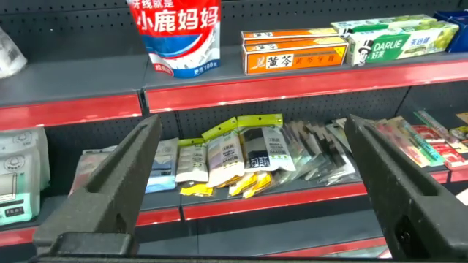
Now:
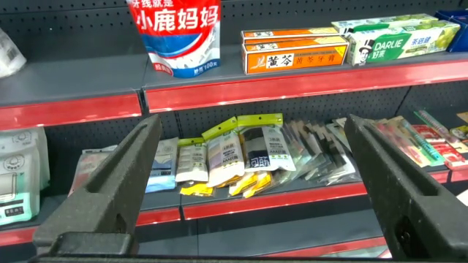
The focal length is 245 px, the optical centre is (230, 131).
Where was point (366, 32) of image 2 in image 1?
[366, 33]
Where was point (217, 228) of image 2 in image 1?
[217, 228]
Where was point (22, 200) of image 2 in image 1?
[22, 200]
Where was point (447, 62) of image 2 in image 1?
[446, 62]
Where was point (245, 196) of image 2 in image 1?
[245, 196]
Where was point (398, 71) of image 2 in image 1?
[397, 72]
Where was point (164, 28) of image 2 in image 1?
[165, 28]
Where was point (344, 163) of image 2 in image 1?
[344, 163]
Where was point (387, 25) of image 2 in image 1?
[387, 26]
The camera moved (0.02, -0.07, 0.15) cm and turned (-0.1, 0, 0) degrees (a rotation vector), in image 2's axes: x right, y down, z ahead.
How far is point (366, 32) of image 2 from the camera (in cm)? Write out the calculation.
In image 1: (366, 33)
Lens distortion: small
Without the rotation = (366, 33) rotated by (0.1, 0, 0) degrees = (366, 33)
Parallax in y = 33 - 32 = 1 px, too small to triangulate
Estimated depth ~ 43.1 cm
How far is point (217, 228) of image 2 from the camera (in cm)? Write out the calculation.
In image 1: (217, 228)
Lens distortion: small
Without the rotation = (217, 228) rotated by (0.1, 0, 0) degrees = (217, 228)
Parallax in x = 217 - 217 = 0 px, too small to triangulate
Estimated depth ~ 102.2 cm
